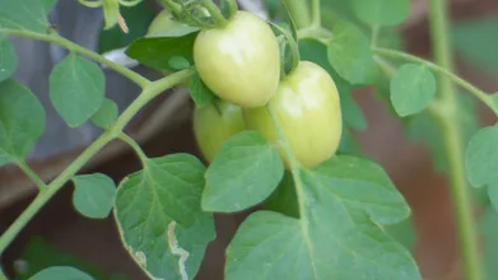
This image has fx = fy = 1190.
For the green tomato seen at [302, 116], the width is 3.7 cm.
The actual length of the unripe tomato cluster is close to 8.4 cm.
